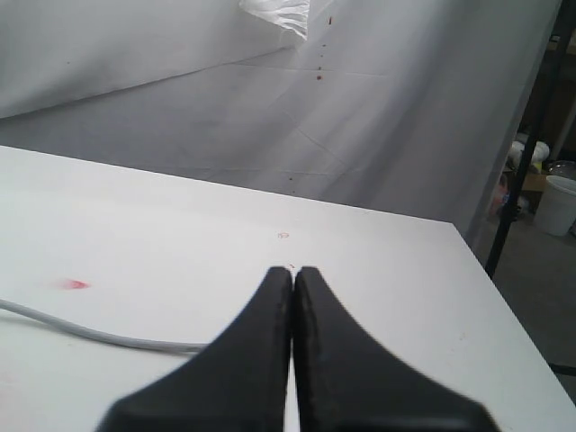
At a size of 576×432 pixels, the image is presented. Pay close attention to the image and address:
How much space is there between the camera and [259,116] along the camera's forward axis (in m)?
1.039

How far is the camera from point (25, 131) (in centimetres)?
101.9

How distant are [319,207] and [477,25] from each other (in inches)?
25.45

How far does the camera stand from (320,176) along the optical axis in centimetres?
112.8

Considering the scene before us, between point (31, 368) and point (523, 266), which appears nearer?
point (31, 368)

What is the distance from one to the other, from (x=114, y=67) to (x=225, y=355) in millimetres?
1012

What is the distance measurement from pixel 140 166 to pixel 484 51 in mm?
848

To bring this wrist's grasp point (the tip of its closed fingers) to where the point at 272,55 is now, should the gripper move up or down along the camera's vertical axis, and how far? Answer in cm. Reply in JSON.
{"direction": "up", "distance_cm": 34.5}

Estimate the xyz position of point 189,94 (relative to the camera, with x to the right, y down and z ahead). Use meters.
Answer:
(-0.219, -0.231, 1.001)

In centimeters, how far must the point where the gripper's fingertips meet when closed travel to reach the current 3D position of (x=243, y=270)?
38.4

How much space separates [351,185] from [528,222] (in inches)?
73.50

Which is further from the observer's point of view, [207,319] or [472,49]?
[472,49]

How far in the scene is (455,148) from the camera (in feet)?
3.713

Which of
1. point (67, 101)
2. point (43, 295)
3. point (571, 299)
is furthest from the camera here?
point (571, 299)

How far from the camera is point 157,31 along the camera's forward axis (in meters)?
0.941

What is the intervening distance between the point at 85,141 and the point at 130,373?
80.9 cm

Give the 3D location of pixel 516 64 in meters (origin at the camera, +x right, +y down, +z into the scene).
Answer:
(0.536, -0.309, 1.048)

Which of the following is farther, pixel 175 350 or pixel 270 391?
pixel 175 350

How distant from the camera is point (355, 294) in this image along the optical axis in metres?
0.493

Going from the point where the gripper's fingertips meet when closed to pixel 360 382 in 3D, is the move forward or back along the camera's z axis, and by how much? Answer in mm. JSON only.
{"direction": "back", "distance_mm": 57}

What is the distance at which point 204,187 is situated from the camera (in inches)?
26.18

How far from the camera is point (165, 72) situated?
978 millimetres

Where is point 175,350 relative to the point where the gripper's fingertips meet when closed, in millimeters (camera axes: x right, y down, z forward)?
(-97, 97, 259)

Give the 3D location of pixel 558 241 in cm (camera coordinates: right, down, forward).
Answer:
(145.3, 24.2, 239.9)

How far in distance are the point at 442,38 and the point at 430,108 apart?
16.2cm

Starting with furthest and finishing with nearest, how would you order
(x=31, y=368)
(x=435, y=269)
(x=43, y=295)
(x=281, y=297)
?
(x=435, y=269)
(x=43, y=295)
(x=31, y=368)
(x=281, y=297)

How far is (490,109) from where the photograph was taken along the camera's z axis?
109.0 centimetres
